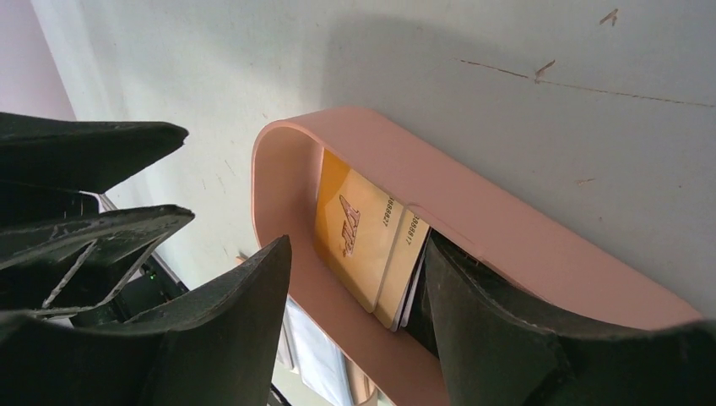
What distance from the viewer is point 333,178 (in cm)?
16.9

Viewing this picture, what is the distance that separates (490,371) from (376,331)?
10.8 cm

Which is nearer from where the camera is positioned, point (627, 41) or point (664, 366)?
point (664, 366)

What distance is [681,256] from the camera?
0.343 ft

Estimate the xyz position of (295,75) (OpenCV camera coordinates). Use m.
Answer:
(-0.035, -0.067, 0.190)

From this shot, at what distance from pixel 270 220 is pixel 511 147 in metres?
0.122

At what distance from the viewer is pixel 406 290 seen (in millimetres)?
156

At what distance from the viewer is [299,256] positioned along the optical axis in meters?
0.198

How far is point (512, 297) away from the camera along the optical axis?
3.44 inches

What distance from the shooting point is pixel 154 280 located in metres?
0.588

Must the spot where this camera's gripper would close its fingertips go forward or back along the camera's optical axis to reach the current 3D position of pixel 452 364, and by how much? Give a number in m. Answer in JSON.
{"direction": "back", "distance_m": 0.042}

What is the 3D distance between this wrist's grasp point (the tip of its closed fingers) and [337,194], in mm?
31

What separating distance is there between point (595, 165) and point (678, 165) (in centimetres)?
1.9

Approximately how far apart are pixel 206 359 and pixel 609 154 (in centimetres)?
11.9

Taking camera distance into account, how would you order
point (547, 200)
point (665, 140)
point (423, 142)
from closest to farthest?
point (665, 140) < point (547, 200) < point (423, 142)

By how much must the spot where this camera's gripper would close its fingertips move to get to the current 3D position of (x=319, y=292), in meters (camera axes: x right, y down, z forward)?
(-0.020, 0.030, 0.041)

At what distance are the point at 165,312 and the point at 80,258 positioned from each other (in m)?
0.113

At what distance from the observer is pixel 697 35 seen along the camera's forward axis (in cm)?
8.6

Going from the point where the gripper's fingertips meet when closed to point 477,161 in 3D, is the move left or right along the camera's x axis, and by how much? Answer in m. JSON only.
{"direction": "right", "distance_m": 0.046}

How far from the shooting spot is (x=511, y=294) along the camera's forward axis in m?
0.089

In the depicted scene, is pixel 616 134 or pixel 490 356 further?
pixel 616 134

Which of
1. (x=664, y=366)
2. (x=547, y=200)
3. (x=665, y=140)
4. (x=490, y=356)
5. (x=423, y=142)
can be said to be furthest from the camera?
(x=423, y=142)

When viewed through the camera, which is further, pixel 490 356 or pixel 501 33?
pixel 501 33

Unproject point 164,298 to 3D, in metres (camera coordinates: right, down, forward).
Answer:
(-0.317, 0.152, 0.581)

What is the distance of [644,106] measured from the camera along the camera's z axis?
9.8cm

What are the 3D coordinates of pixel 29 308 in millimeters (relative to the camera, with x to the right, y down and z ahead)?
(-143, 45, 156)

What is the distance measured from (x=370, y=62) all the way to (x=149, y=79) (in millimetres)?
272
